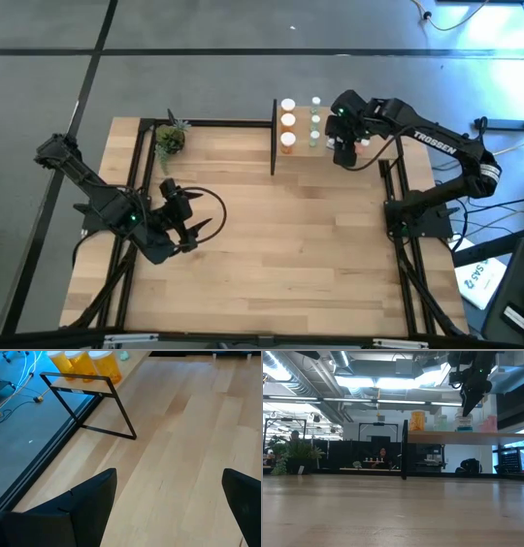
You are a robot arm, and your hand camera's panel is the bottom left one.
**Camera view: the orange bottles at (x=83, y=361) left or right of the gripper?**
Left

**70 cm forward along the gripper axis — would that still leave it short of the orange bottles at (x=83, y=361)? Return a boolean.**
False

